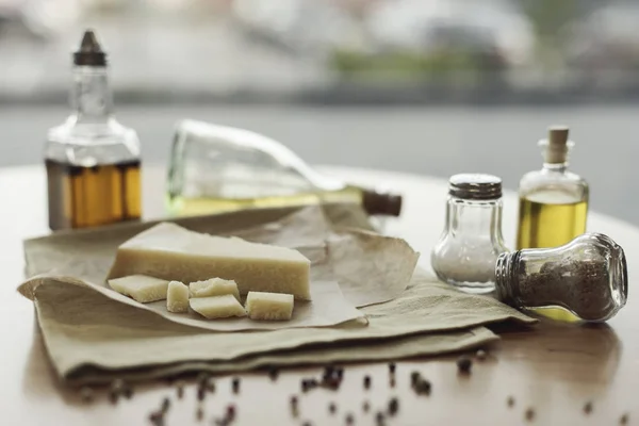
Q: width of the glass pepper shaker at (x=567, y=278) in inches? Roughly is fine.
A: 2
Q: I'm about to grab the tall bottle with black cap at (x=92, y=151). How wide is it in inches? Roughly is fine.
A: 3
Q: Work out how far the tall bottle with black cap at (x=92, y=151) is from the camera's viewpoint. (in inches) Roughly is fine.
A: 47
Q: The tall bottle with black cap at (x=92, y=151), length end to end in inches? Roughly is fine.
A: 7
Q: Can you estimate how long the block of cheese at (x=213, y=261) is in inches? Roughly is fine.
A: 6
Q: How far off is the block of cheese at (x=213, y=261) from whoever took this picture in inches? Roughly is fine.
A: 40
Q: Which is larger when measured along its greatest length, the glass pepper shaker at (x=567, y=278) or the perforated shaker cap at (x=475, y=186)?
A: glass pepper shaker
